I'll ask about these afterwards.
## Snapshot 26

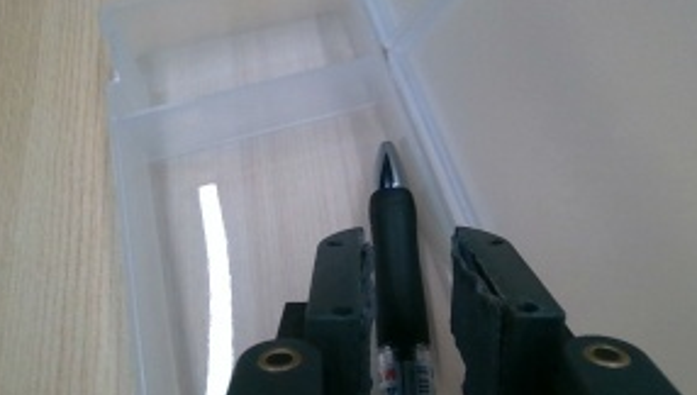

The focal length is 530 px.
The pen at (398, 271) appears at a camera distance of 9.7 cm.
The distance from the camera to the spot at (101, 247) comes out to 13.8 cm.
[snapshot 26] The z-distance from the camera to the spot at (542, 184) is 14.1 cm.
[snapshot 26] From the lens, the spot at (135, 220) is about 14.1 cm away.
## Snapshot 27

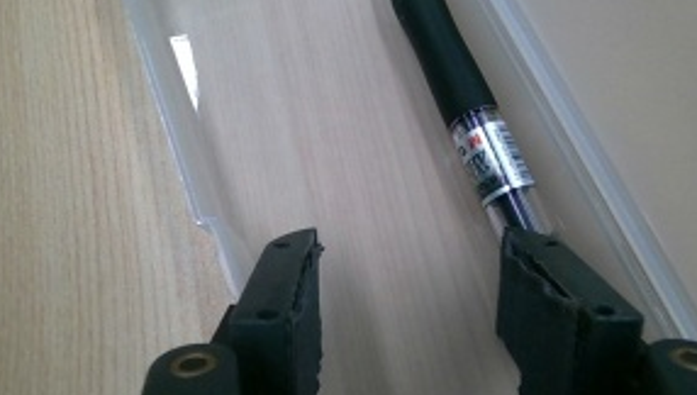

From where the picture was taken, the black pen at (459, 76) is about 11.8 cm away.
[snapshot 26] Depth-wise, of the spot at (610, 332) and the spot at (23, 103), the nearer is the spot at (610, 332).
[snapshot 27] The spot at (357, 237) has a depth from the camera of 11.7 cm.
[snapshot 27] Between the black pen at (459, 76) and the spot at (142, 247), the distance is 8.0 cm.
